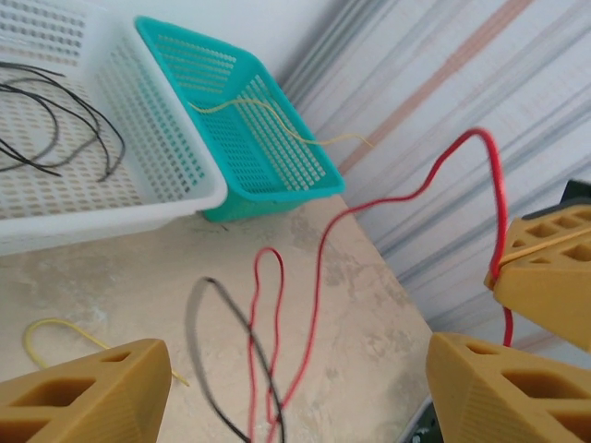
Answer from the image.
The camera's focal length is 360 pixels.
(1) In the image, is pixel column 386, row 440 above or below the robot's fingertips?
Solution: Pixel column 386, row 440 appears below the robot's fingertips in the image.
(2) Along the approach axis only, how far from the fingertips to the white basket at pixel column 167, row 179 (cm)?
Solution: 36.0 cm ahead.
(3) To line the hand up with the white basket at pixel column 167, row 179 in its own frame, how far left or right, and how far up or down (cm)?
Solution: You'd move 16.1 cm to the left and 8.2 cm down.
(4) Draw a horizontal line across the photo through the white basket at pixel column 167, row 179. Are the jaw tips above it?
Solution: No.
